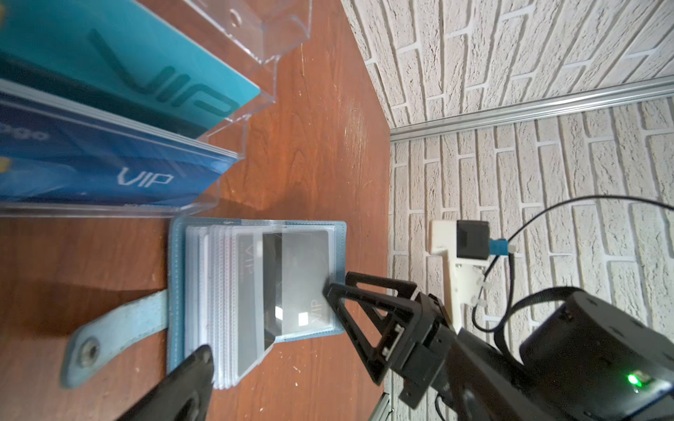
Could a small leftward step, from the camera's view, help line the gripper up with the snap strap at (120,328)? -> yes
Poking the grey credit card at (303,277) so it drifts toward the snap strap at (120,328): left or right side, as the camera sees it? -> right
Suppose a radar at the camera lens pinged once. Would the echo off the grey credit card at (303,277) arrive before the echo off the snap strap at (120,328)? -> no
